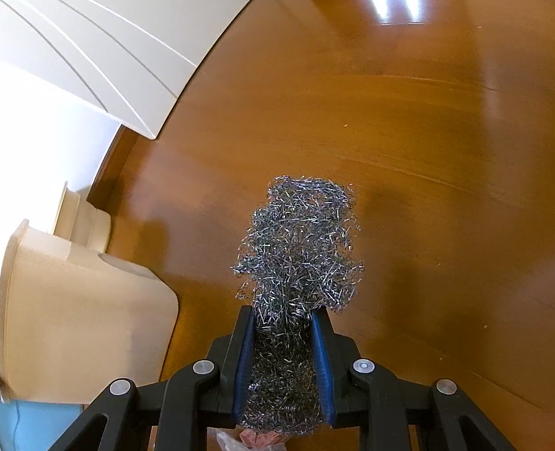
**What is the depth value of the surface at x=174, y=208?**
The surface at x=174, y=208 sits about 0.471 m away.

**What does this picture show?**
A black gripper holds a tangled clump of shiny silver strands above a glossy brown wooden surface, with white and beige objects on the left.

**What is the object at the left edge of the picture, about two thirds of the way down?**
It is a smooth beige object with rounded edges, only partly in view.

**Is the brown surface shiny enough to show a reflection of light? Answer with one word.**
Yes

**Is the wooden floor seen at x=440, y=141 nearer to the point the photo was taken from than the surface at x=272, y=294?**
No

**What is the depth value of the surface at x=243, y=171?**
About 0.377 m from the camera.

